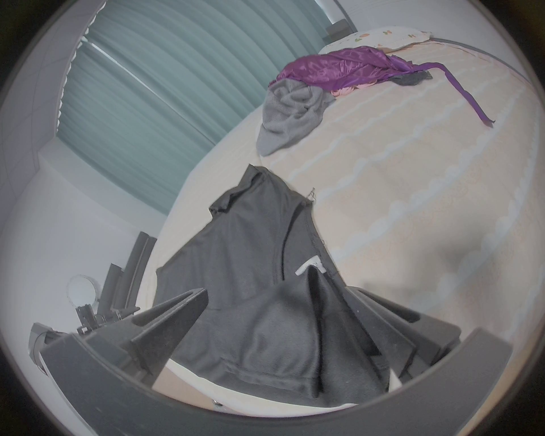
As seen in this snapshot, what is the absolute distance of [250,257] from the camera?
20.7 cm

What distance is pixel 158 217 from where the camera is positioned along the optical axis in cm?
213.9

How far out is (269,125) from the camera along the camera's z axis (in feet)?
0.996

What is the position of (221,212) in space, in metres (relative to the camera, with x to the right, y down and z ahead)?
(-0.117, -0.013, 0.331)

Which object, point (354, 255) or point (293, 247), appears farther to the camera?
point (293, 247)

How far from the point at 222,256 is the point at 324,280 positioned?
18.2 cm

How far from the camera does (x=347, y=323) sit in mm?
99

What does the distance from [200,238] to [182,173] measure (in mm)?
1834

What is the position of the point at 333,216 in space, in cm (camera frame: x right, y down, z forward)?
(7.1, -0.2, 16.3)

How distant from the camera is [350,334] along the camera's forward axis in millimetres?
92

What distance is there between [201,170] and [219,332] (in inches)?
41.09

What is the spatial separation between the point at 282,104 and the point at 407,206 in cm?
30.9

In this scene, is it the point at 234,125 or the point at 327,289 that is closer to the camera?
the point at 327,289

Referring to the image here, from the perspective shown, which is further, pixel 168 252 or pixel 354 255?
pixel 168 252

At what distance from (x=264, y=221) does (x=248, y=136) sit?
0.532 m

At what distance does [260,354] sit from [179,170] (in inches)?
83.59

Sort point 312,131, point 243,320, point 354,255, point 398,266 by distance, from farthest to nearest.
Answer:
point 312,131 > point 243,320 > point 354,255 > point 398,266

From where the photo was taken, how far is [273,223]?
210mm

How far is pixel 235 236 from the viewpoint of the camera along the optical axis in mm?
252

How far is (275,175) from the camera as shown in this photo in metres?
0.258

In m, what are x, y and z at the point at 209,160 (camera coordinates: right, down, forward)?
(-0.425, -0.392, 0.922)

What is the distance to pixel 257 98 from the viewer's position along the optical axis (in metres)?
1.160

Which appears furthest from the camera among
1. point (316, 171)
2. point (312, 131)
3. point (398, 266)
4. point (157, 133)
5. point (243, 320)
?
point (157, 133)
